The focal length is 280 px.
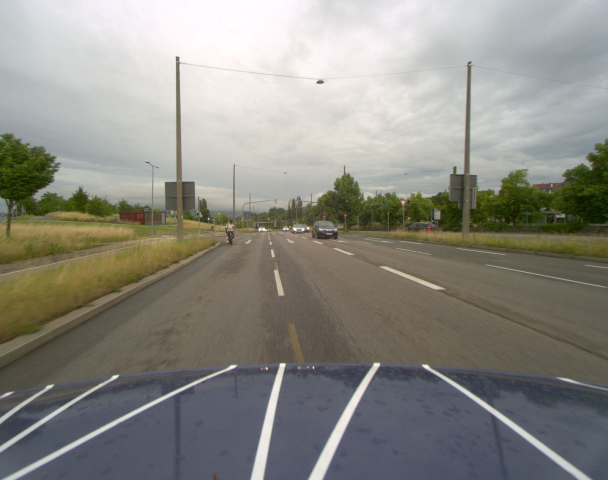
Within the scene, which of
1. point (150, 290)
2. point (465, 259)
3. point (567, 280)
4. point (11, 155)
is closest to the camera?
point (150, 290)

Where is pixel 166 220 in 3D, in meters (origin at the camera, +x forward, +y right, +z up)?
(62.08, -32.05, 4.52)

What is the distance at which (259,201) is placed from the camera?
51798mm

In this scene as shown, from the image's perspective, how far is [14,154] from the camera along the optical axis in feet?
44.2

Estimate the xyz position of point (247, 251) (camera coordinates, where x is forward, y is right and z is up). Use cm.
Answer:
(1469, -307, -61)

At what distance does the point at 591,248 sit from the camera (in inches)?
503

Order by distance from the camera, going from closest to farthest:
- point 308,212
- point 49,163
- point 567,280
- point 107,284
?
point 107,284, point 567,280, point 49,163, point 308,212

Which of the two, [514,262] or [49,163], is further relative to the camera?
[49,163]

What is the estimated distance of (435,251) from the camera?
15.1 meters

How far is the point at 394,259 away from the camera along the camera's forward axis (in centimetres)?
1147

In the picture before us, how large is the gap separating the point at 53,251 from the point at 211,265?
8.16 meters

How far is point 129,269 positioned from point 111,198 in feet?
219

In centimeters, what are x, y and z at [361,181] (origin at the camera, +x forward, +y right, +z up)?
(4437, 891, 934)

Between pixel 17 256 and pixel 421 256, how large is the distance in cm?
1703

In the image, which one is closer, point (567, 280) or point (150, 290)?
point (150, 290)

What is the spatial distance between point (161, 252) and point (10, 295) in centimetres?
510

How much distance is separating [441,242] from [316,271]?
44.9ft

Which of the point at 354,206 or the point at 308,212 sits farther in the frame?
the point at 308,212

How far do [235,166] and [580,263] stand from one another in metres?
43.7

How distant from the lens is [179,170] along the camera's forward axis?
53.4 ft

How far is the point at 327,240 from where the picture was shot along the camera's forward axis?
2234 cm

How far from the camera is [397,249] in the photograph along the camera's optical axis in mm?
15541

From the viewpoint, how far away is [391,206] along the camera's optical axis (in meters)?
72.3
